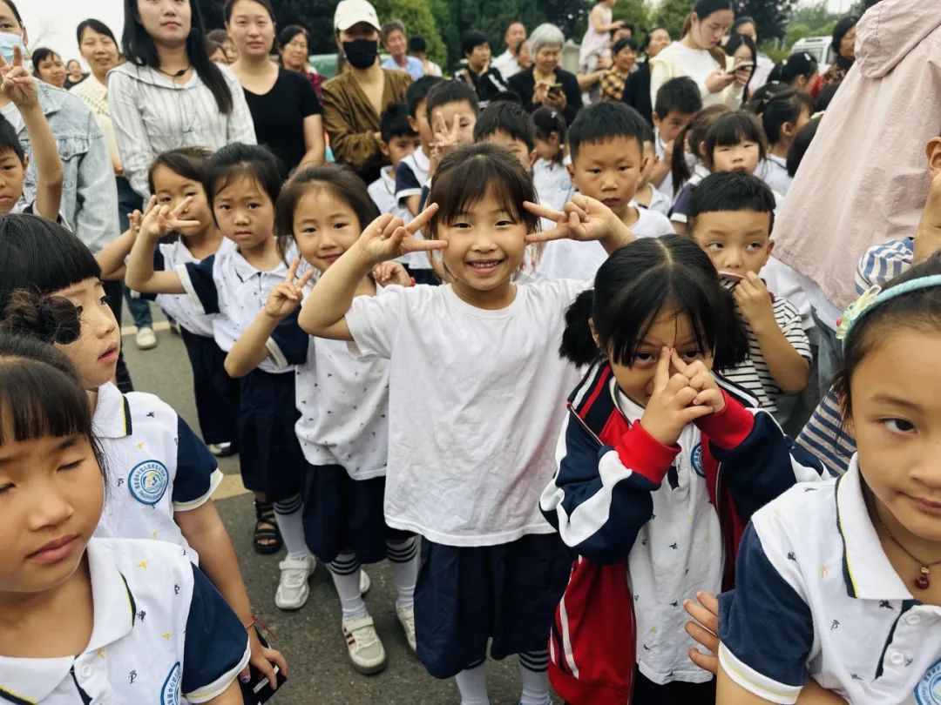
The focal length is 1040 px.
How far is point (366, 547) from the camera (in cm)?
219.5
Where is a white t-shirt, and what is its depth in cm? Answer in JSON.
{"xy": [673, 560], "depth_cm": 161.2}
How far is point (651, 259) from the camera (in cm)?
162.7
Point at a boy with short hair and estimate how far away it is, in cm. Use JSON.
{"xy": [740, 266], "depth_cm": 212.9}
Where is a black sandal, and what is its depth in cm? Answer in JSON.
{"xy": [267, 529], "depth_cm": 267.9}
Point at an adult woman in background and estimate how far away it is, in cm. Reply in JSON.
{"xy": [129, 199], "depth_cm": 417.5}
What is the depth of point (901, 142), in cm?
191.3
